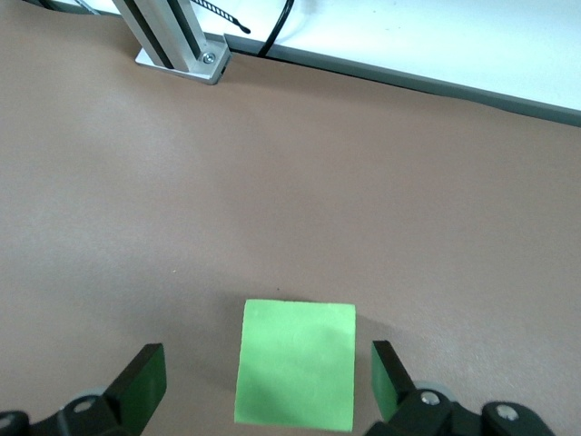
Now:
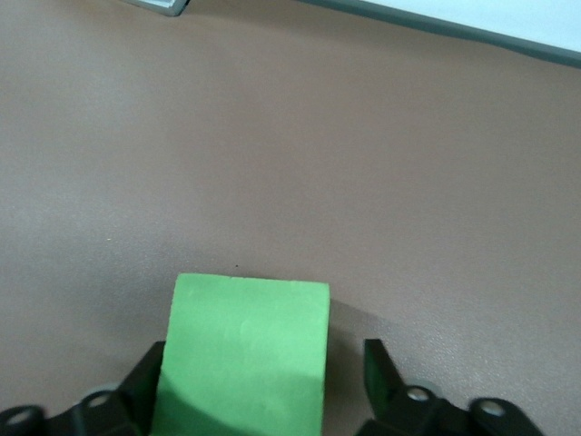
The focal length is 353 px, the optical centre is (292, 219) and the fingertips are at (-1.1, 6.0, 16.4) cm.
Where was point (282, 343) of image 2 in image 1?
[325, 347]
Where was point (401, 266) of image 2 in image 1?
[408, 285]
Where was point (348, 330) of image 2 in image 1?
[367, 336]
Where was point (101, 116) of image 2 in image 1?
[159, 170]
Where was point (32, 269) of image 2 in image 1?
[115, 297]
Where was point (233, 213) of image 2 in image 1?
[273, 247]
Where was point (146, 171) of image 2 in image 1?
[200, 214]
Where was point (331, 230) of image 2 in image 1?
[351, 258]
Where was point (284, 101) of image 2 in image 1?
[308, 153]
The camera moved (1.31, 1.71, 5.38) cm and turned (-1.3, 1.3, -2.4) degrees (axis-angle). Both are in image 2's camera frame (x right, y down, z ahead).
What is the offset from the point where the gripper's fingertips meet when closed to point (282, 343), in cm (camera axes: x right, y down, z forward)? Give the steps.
In image 1: (325, 347)
Lens distortion: small
Without the rotation = (325, 347) rotated by (1.3, -1.3, 2.4) degrees = (312, 339)
Shift in x = 312 - 282 = 30 px
Pixels from centre = 312 - 292 = 20 px
Depth = (focal length * move right - pixels from centre * move ahead) / shift = (353 * 1.31 - 20 * 5.38) / 30 = (462.43 - 107.6) / 30 = 354.83 / 30 = 11.8 cm
Right of the camera = (x - centre x) * depth / focal length = (282 - 292) * 11.8 / 353 = -0.3 cm
Down from the camera = (y - centre y) * depth / focal length = (343 - 219) * 11.8 / 353 = 4.1 cm
Offset = (right, down, depth) - fingertips = (-0.3, 4.1, 11.8) - (-1.1, 6.0, 16.4) = (0.8, -1.9, -4.6) cm
Is that point where the fingertips would close? no
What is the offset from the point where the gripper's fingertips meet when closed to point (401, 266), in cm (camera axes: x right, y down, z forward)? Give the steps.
In image 1: (408, 285)
Lens distortion: small
Without the rotation = (408, 285) rotated by (1.3, -1.3, 2.4) degrees = (396, 281)
Shift in y = 281 - 266 = 15 px
Pixels from centre = 281 - 219 = 62 px
Depth = (focal length * move down - pixels from centre * move ahead) / shift = (353 * 1.71 - 62 * 5.38) / 15 = (603.63 - 333.56) / 15 = 270.07 / 15 = 18.0 cm
Right of the camera = (x - centre x) * depth / focal length = (401 - 292) * 18.0 / 353 = 5.6 cm
Down from the camera = (y - centre y) * depth / focal length = (266 - 219) * 18.0 / 353 = 2.4 cm
Offset = (right, down, depth) - fingertips = (5.6, 2.4, 18.0) - (-1.1, 6.0, 16.4) = (6.7, -3.6, 1.6) cm
Is that point where the fingertips would close? no
